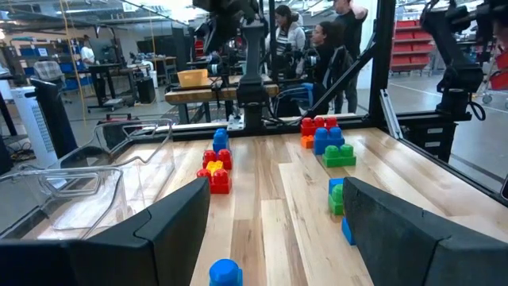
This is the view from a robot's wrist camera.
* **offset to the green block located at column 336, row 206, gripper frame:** Right: 10.8 centimetres, down: 16.0 centimetres, forward: 23.0 centimetres.
